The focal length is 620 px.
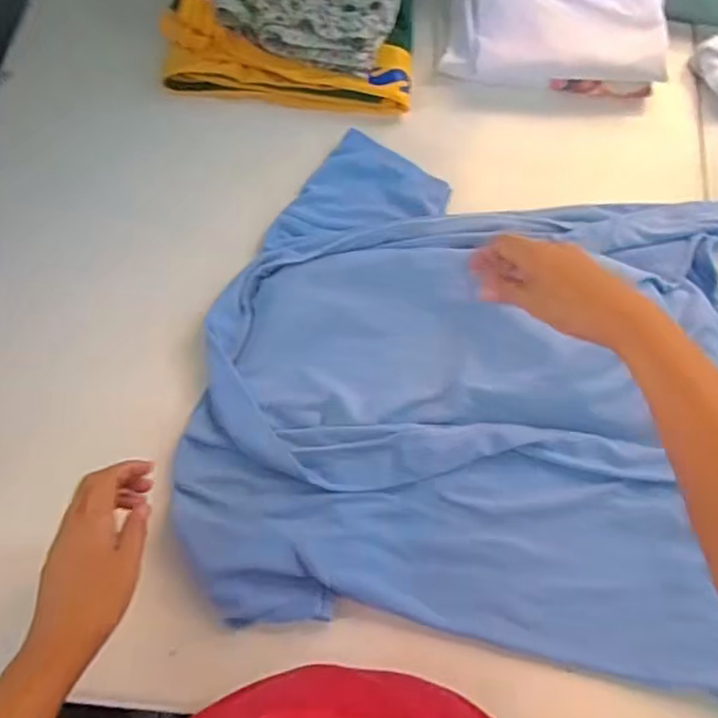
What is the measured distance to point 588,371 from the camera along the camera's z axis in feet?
1.83

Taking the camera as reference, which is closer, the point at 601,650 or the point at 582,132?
the point at 601,650

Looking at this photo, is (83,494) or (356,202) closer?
(83,494)

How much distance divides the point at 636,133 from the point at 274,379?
1.671ft

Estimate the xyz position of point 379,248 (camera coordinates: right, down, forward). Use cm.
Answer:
(2.1, -11.0, 61.2)

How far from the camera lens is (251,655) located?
0.54 meters

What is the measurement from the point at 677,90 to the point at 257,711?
742 millimetres

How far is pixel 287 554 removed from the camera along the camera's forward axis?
54.7 cm

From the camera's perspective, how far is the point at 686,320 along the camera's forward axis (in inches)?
23.09

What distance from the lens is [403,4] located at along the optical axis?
0.68 metres

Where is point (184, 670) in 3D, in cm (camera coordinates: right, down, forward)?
(-13.8, 24.7, 53.4)

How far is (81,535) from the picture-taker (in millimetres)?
447

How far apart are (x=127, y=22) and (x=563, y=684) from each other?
786 millimetres

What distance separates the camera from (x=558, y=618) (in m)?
0.56

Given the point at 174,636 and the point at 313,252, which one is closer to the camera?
the point at 174,636

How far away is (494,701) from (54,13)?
0.81 meters

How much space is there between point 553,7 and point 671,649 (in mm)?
666

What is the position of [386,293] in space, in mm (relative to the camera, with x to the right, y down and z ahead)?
(28, -65, 603)

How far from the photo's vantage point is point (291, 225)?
629mm

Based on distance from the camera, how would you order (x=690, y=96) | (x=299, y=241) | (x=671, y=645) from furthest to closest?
(x=690, y=96)
(x=299, y=241)
(x=671, y=645)

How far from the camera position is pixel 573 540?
1.862 ft

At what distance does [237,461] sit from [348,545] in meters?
0.12

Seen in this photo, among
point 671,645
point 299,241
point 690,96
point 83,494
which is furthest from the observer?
point 690,96
